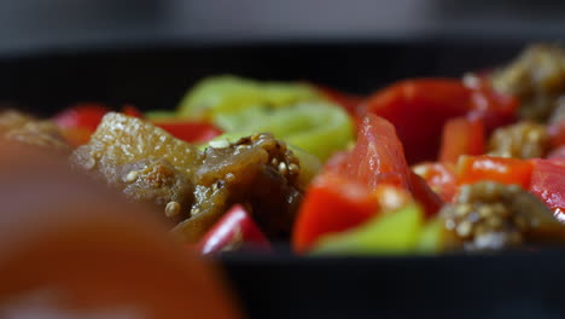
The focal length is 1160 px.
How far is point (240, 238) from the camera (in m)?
0.20
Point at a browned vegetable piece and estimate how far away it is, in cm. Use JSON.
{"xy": [194, 174], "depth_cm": 22.3}
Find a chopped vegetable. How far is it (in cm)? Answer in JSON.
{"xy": [240, 96], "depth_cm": 33.3}
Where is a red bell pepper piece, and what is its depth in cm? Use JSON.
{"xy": [435, 110], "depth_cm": 29.4}
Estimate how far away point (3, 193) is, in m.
0.17
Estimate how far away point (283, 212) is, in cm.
21.7
